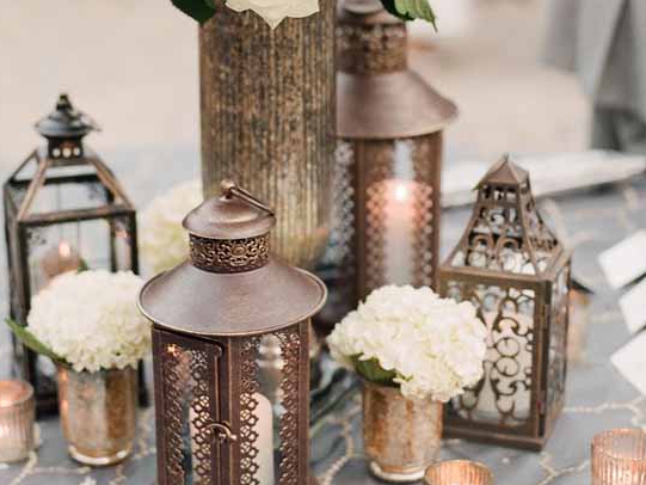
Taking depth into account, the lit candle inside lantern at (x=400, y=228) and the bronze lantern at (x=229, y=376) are 1 foot apart.
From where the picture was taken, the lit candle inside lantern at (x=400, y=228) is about 6 feet away.
